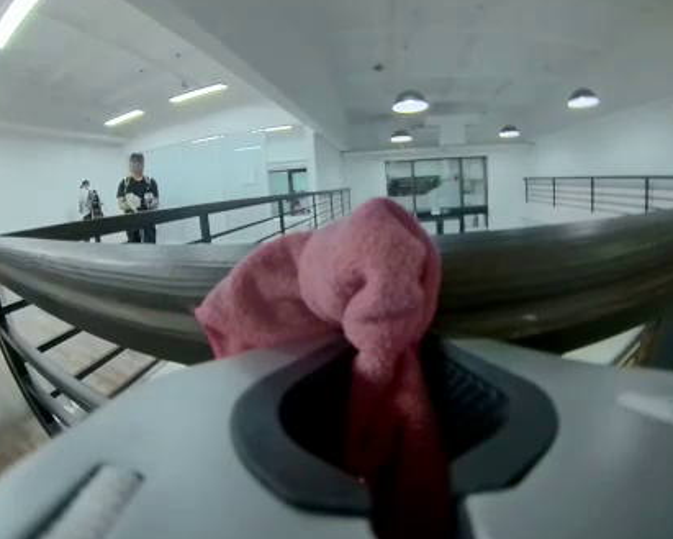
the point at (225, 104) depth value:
4.364 m
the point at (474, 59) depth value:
3.045 m
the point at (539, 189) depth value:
5.399 m
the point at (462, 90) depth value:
4.290 m
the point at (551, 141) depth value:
4.415 m
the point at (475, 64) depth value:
3.190 m
